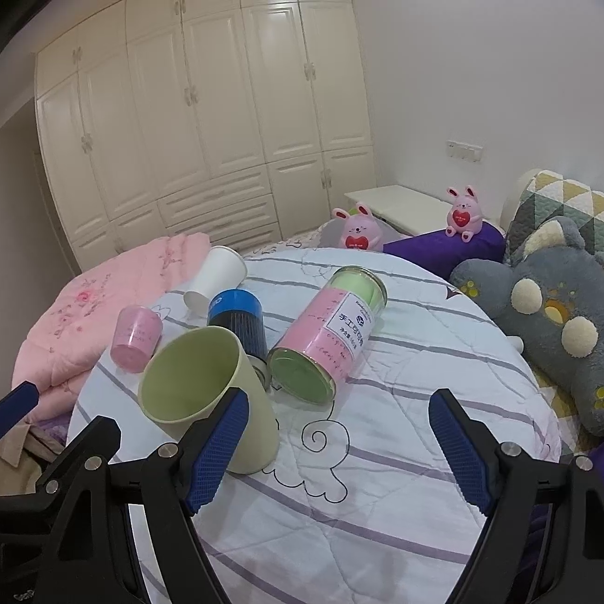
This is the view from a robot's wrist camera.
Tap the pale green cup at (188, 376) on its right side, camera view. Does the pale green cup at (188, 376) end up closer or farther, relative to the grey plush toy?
farther

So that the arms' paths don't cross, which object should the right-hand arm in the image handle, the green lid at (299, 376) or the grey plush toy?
the grey plush toy

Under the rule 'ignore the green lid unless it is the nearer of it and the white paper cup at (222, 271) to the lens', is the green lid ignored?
no

